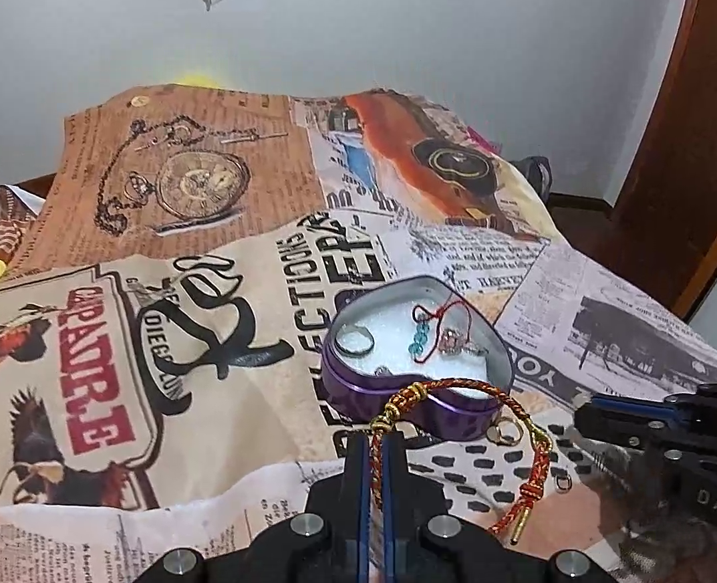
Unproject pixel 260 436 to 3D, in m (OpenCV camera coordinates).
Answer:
(-0.047, 0.068, 0.182)

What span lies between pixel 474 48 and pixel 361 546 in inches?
65.56

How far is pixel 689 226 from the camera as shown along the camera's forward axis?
1425 mm

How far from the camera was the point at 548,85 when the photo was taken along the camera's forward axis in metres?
1.490

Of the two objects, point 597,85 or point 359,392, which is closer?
point 359,392

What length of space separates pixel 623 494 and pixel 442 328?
5.63 inches

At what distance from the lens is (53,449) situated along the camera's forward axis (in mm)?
160

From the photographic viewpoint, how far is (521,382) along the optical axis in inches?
9.19

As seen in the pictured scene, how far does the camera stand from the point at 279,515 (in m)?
0.146

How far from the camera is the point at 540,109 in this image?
1.563 m

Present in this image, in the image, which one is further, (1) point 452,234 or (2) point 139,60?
(2) point 139,60

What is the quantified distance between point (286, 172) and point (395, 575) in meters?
0.513

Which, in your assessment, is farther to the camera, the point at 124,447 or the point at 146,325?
the point at 146,325

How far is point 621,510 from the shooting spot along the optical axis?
15.9cm

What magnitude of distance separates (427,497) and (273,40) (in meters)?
1.439

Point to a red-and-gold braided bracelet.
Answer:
(538, 452)

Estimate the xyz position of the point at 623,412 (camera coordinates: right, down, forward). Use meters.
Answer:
(0.128, 0.055, 0.162)

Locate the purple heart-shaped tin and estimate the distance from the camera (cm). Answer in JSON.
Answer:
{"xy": [450, 421], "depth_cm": 19.1}

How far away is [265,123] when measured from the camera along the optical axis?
0.620 m
